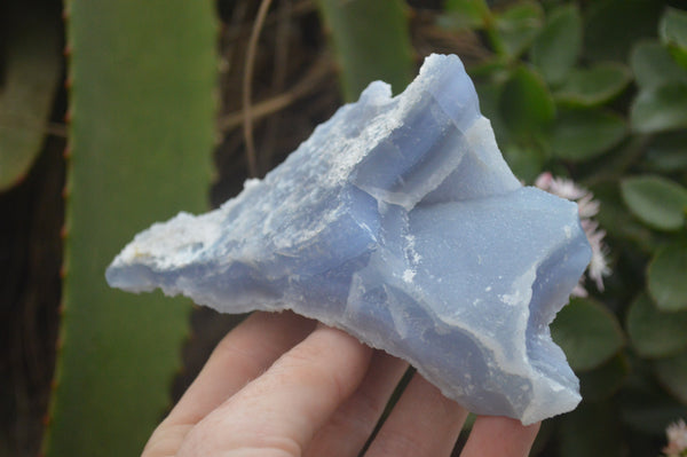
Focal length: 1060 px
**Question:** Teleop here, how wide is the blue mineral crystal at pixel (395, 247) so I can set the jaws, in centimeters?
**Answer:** 8.5 centimeters

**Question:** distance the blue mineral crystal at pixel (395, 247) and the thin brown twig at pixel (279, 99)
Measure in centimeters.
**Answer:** 20.3 centimeters

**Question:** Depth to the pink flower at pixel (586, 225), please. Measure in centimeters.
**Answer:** 36.7 centimeters

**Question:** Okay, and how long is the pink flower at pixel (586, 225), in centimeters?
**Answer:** 4.1 centimeters

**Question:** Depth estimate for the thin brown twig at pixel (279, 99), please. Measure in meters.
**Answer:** 0.494 meters

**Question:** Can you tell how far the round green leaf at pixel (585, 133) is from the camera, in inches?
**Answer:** 15.8 inches

